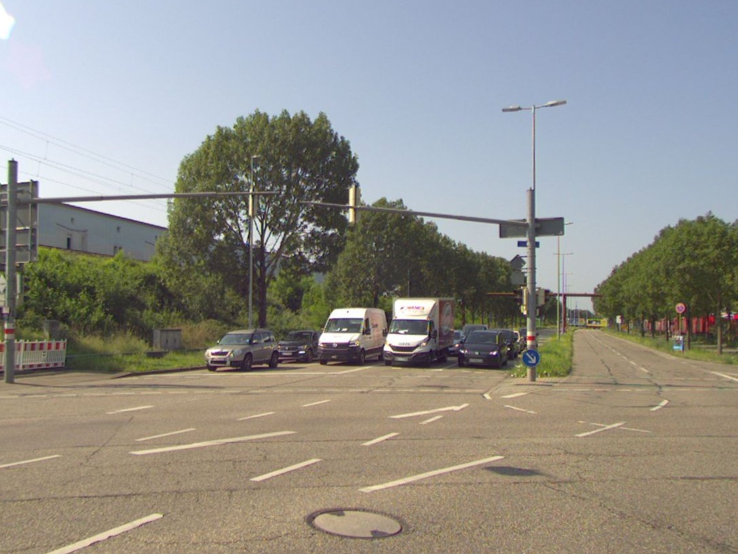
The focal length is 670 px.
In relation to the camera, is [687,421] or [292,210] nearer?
[687,421]

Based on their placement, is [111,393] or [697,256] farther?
[697,256]

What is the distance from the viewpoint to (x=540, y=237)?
81.4 ft

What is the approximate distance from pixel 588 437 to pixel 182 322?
29.8 meters

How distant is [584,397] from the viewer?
17550 millimetres

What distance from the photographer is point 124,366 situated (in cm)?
2274

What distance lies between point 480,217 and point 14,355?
15.5 meters

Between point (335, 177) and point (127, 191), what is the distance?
16509 millimetres

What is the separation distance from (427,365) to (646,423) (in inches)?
657

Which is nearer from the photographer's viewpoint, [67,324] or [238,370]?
[238,370]

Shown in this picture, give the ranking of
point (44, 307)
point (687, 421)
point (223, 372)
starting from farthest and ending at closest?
point (44, 307)
point (223, 372)
point (687, 421)

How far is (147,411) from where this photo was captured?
1223 cm

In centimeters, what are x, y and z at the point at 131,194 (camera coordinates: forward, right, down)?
(1958, -718, -244)

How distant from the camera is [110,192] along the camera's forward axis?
19.4 m

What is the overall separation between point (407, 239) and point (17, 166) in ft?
143

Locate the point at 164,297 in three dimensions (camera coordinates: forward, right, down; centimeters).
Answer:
(3972, -1252, 117)

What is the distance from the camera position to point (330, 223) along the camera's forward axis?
121 feet

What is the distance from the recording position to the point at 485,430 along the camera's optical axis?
10.7 meters

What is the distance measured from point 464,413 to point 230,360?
45.2 feet

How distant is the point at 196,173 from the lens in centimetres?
3674

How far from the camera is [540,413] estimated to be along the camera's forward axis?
45.6 ft

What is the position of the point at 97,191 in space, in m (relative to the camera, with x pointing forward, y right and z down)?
(19.23, -8.12, -2.48)

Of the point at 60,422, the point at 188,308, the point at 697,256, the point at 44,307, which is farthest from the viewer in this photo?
the point at 697,256
